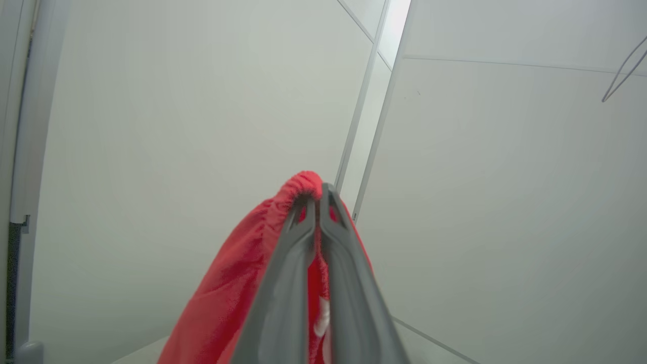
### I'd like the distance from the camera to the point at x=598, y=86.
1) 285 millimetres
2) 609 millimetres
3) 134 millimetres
2

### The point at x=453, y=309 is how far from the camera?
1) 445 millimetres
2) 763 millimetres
2

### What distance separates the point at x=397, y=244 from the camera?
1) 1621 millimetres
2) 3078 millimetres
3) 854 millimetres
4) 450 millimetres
3

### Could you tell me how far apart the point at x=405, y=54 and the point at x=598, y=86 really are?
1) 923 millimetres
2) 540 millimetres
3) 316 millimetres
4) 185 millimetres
2

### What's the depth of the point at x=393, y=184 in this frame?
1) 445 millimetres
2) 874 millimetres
2

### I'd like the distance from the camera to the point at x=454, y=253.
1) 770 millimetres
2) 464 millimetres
1

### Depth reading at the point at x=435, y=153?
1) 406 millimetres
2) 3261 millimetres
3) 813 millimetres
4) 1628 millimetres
3

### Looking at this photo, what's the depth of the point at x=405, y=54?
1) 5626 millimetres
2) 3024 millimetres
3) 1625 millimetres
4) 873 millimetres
4

